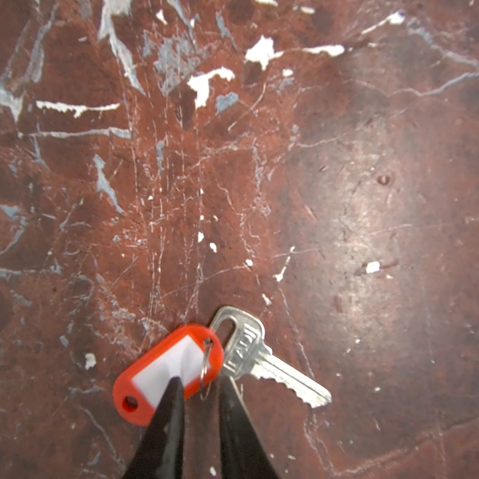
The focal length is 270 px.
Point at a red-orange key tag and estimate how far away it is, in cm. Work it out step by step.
Location: (175, 358)
Edge pixels: (120, 412), (217, 337)
Size in pixels = sqrt((217 - 120)^2 + (412 - 337)^2) = 123 px
Actual size: about 4.9 cm
Depth = focal length * actual size / size in pixels = 270 * 4.9 / 123 = 10.8 cm
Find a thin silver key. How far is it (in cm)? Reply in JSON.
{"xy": [249, 358], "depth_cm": 10.4}
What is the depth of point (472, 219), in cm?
9.6
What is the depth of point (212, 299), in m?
0.103
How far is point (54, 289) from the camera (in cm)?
10.7
